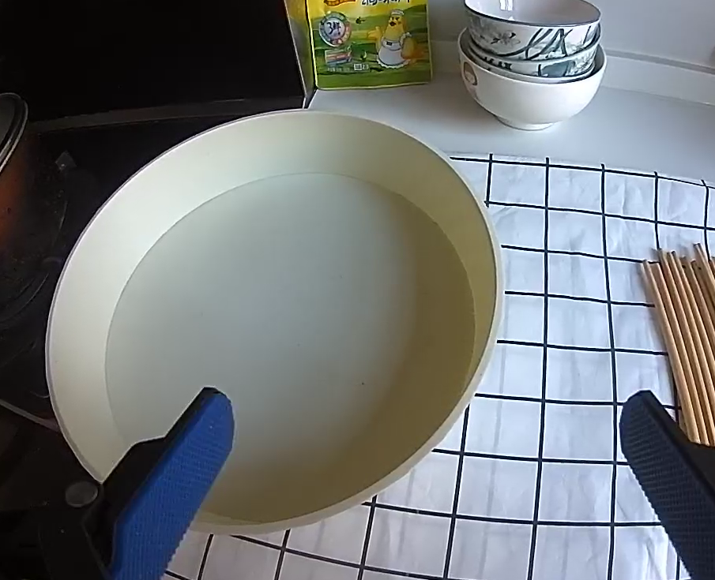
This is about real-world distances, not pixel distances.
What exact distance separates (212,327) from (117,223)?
0.374 feet

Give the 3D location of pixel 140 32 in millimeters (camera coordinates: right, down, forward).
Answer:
(-246, -269, 433)

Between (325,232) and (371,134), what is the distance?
78 millimetres

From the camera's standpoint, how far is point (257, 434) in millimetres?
276

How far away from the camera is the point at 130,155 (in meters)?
0.498

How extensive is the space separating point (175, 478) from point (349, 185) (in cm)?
30.9

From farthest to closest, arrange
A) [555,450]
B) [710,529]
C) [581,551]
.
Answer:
[555,450] > [581,551] > [710,529]

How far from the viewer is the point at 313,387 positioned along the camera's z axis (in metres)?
0.288

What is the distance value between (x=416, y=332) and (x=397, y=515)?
0.113 m

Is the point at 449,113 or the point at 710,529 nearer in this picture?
the point at 710,529

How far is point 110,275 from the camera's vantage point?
0.337m

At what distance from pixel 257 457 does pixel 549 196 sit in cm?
28.9

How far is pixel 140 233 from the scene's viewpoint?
0.358 m

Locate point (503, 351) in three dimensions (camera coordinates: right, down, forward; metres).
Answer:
(0.095, 0.041, 0.306)

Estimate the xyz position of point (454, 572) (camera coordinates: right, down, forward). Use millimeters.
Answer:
(49, 161, 237)

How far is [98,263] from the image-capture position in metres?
0.326

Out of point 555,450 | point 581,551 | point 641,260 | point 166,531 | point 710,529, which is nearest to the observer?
point 710,529

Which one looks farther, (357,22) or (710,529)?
(357,22)

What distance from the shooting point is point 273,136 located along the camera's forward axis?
360 millimetres

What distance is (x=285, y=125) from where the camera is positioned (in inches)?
13.87

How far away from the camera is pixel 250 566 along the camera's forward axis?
9.95 inches

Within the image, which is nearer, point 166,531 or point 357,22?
point 166,531

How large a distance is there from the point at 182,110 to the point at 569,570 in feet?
1.872
